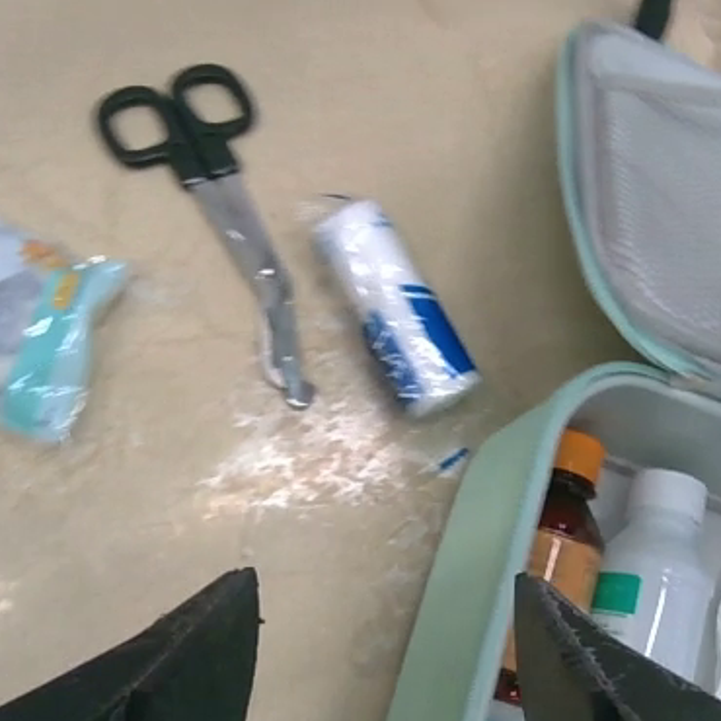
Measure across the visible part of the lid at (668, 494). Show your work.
Physical size ≈ 2.9 cm
Edge pixels: (631, 489), (706, 500)
Apparent size = √((706 − 631)² + (500 − 489)²) = 76 px
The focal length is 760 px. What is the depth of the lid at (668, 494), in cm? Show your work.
Distance = focal length × physical size / apparent size = 760 × 2.9 / 76 = 29.0 cm
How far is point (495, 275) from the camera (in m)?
0.330
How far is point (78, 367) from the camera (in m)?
0.258
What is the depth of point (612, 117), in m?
0.299
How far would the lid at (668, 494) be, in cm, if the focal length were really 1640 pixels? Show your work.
Distance = focal length × physical size / apparent size = 1640 × 2.9 / 76 = 62.6 cm
